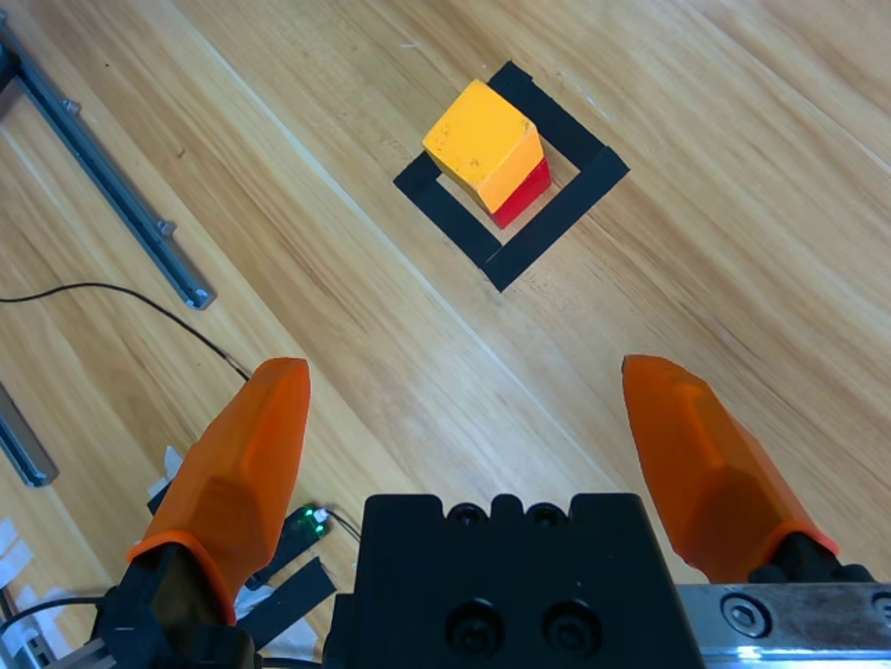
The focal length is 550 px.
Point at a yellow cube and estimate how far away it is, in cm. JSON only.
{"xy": [483, 142], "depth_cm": 25.4}
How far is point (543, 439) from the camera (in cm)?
31.8
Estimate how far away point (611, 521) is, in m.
0.08
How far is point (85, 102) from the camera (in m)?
0.42
